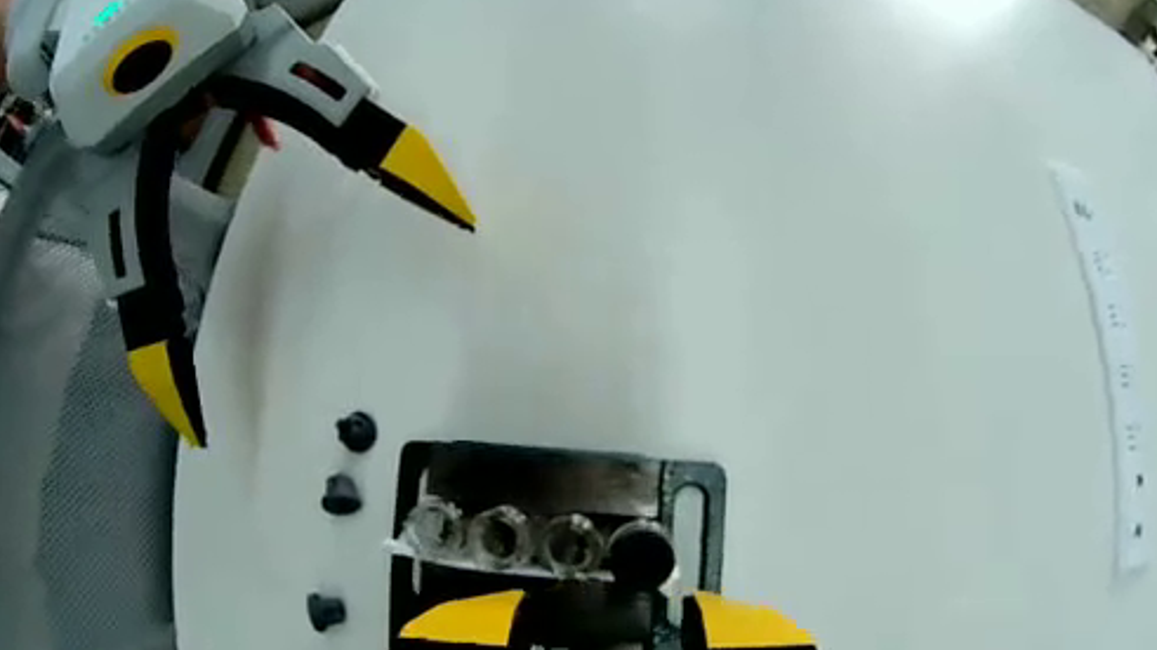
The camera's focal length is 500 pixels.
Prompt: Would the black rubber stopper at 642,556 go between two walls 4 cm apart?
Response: yes

